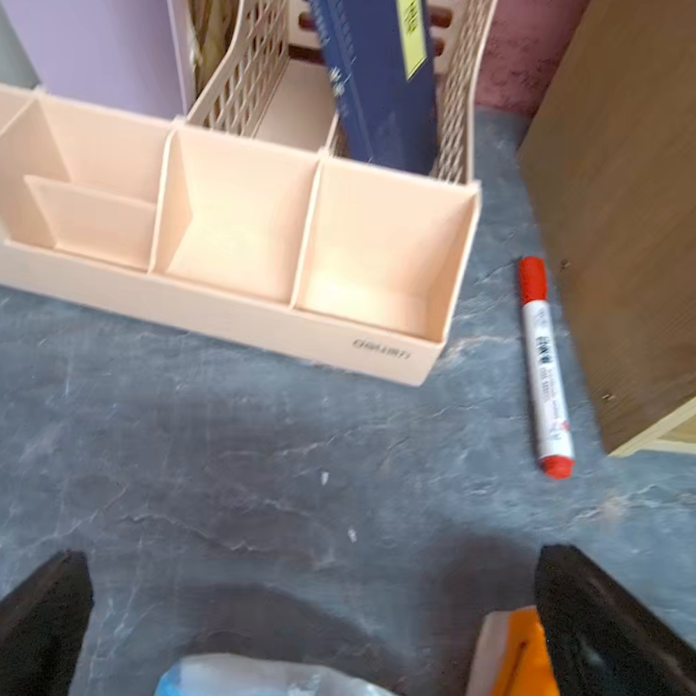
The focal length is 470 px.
The side offset from the fingertips to the red-capped marker at pixel (544, 373) works out to 5.4 inches right.
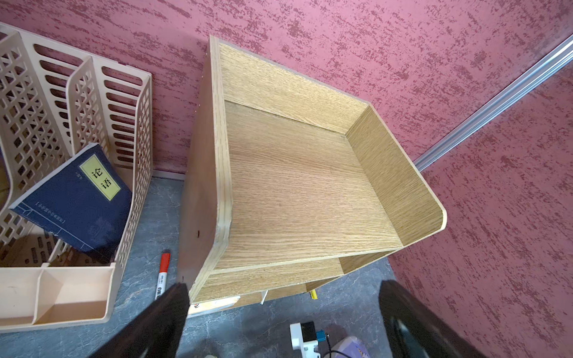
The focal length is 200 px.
The side offset from the fingertips to the beige slotted file organizer at pixel (74, 98) works out to 12.3 inches left.
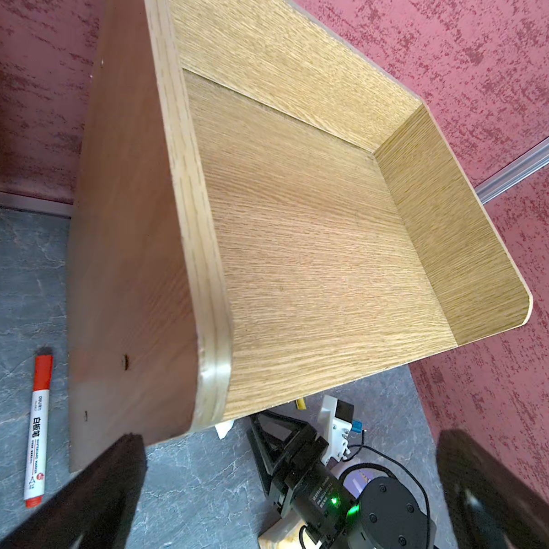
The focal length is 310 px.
The side offset from the fingertips to the red-capped marker at pixel (34, 479) works out to 10.5 inches left.
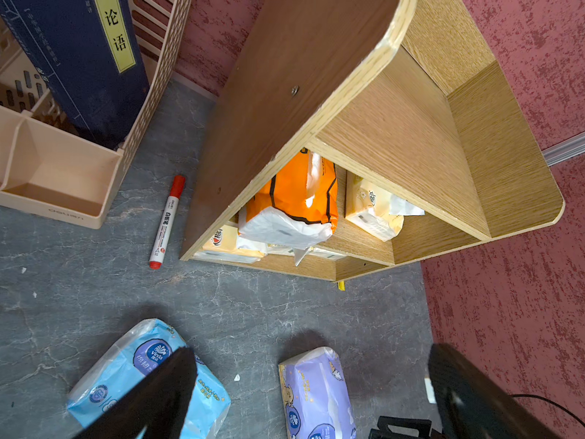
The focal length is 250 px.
The side offset from the fingertips to the beige slotted file organizer at pixel (34, 169) works out to 13.4 inches left.
